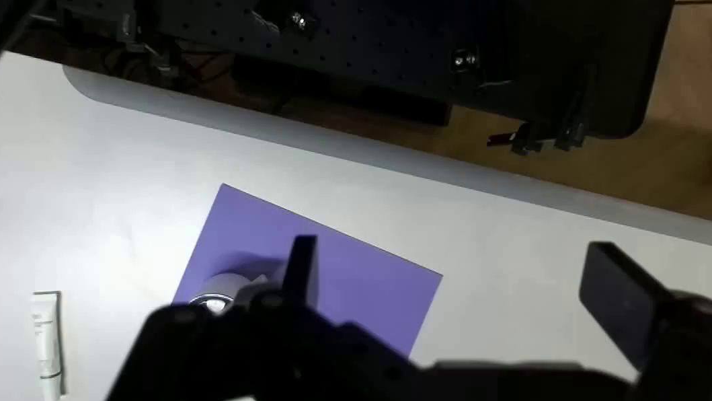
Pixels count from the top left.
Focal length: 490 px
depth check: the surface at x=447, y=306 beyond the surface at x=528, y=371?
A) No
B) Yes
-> B
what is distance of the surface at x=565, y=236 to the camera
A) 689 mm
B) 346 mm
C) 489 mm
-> A
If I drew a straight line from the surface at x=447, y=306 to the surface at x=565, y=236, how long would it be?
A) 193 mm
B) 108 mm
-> A
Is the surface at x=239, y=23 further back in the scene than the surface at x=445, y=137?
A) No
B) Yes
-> A
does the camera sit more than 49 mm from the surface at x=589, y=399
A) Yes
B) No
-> A
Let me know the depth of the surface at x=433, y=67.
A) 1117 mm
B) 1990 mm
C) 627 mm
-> C
